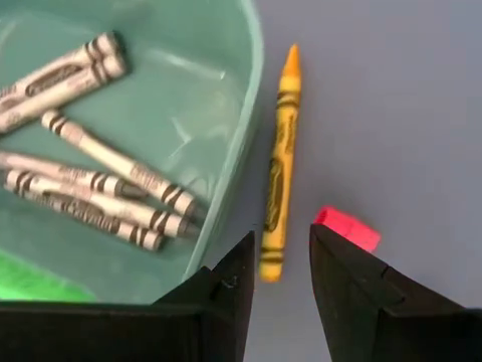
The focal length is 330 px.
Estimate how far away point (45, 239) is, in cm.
14.4
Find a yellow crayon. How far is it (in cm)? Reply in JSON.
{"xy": [278, 175], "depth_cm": 12.6}
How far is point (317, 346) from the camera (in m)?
0.130
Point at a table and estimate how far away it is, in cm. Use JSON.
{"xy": [442, 121], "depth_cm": 12.2}
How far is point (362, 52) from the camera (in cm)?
12.7
